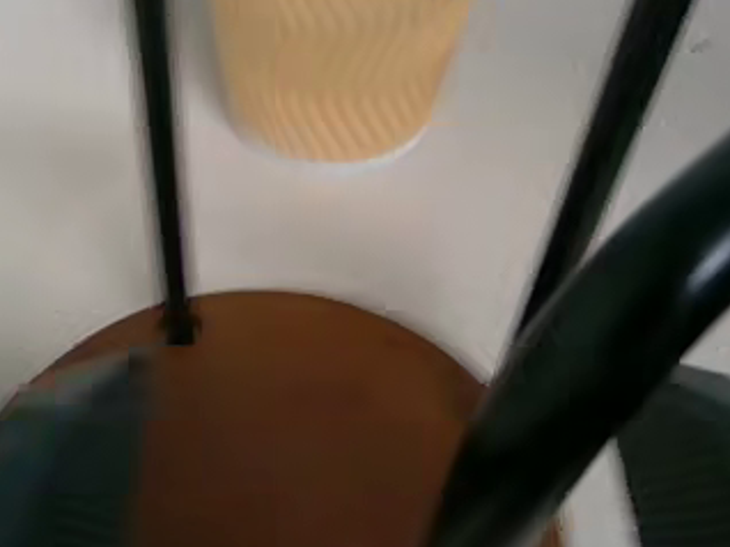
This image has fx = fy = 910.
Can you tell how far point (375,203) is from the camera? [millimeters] 234 millimeters
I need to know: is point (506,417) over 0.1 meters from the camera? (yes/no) no
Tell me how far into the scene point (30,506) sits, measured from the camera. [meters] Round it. 0.06 meters
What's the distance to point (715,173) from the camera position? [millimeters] 55 millimeters
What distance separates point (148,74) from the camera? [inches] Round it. 6 inches
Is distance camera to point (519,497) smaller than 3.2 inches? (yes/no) yes
